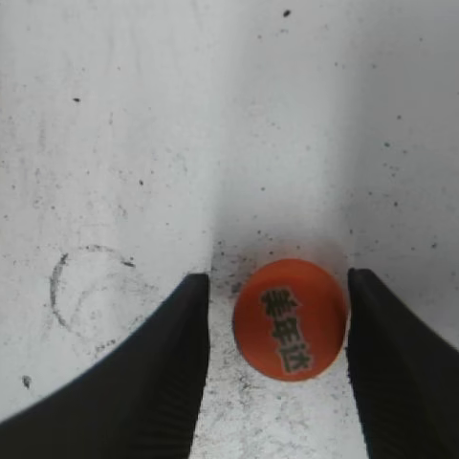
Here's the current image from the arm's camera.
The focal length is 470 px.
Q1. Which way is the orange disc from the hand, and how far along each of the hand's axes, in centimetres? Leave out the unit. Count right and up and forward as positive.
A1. [0.3, 0.3, -0.4]

